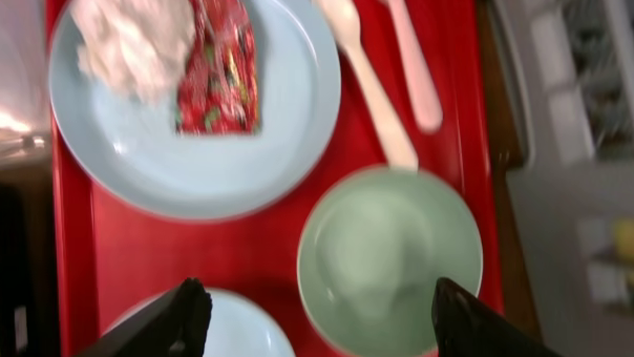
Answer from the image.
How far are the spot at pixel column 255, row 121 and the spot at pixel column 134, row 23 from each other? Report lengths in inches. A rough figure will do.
4 inches
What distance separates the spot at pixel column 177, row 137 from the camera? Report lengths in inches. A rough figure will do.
9 inches
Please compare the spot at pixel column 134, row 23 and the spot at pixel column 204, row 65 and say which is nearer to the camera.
The spot at pixel column 134, row 23
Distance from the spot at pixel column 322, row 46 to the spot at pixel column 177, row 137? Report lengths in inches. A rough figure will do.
5 inches
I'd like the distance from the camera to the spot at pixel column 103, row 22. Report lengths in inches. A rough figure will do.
7 inches
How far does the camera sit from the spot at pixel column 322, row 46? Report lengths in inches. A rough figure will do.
10 inches
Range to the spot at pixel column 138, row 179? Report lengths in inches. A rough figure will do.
9 inches
